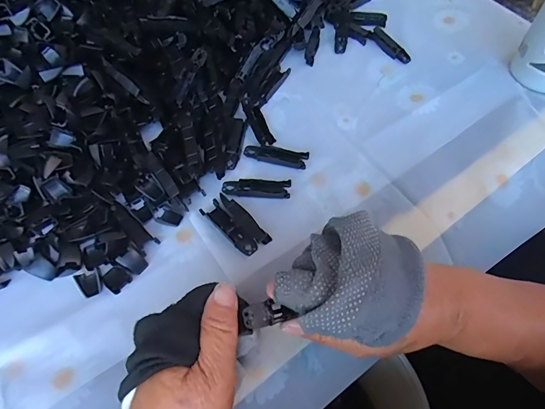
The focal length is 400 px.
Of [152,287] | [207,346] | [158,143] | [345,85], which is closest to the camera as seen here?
[207,346]

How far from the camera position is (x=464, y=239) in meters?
0.35

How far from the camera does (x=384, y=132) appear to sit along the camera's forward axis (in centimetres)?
41.0

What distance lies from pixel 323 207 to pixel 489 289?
0.16 m

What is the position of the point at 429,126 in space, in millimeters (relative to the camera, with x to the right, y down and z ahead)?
(166, -83, 408)

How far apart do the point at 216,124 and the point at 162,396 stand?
0.27m

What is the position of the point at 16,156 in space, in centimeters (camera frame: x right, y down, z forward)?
(-23.1, -4.3, 38.5)

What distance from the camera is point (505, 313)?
256 mm

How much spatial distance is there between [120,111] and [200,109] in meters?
0.08

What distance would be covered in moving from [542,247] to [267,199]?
0.27 meters

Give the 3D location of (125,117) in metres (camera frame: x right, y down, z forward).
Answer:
(-0.144, -0.085, 0.406)

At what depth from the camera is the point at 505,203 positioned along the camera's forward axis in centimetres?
36.9

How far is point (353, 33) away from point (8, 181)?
0.40 m

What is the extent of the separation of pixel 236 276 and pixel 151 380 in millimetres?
133

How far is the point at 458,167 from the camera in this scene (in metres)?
0.38

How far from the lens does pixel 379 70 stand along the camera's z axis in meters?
0.46

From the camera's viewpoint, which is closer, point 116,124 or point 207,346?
point 207,346

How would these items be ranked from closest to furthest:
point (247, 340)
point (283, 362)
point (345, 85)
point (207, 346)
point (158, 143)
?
point (207, 346) < point (247, 340) < point (283, 362) < point (158, 143) < point (345, 85)

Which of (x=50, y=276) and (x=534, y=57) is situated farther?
(x=534, y=57)

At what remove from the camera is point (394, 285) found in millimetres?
234

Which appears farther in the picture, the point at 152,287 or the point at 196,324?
the point at 152,287

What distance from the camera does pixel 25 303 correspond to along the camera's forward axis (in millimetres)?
350

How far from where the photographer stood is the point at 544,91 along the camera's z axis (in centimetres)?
41.8
